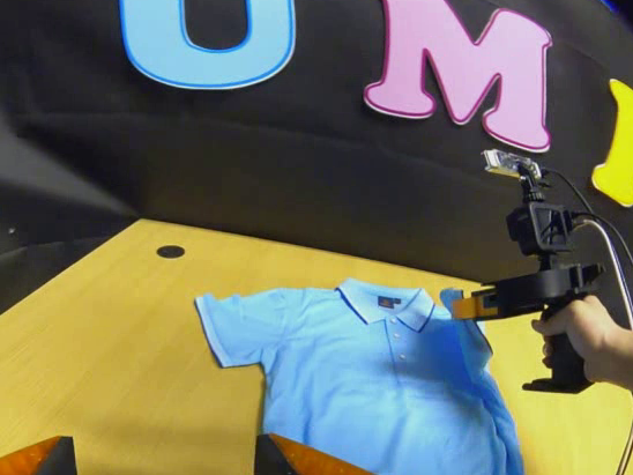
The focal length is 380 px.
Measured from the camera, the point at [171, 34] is 0.497 metres away.
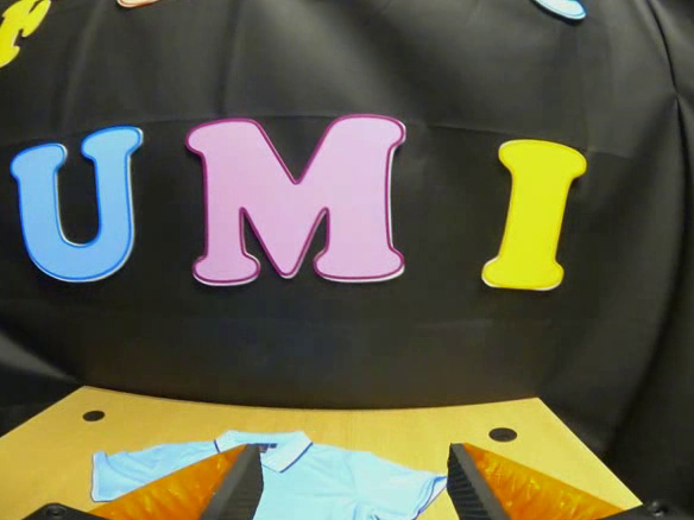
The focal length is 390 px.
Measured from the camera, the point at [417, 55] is 0.562 metres away.
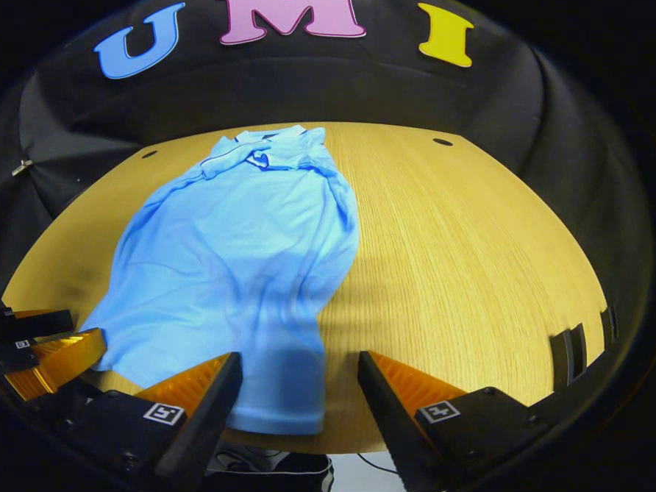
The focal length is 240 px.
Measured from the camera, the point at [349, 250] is 0.224 metres away.
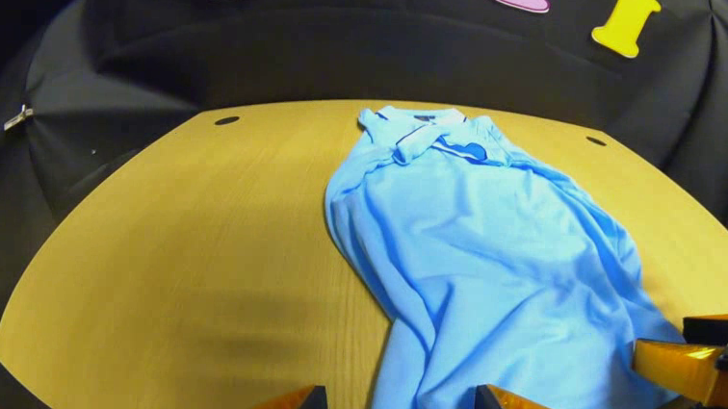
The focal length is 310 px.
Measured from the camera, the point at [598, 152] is 0.494 metres away.
